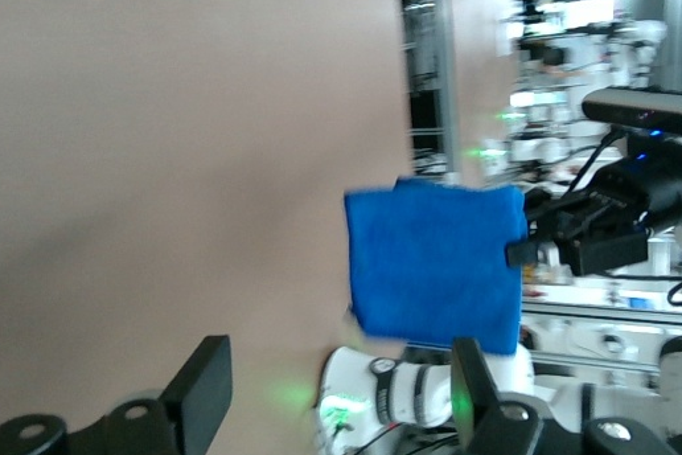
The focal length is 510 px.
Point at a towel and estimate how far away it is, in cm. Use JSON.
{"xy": [435, 281], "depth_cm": 44.3}
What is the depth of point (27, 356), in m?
0.469
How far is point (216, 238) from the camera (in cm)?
71.7
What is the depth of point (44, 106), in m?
0.487
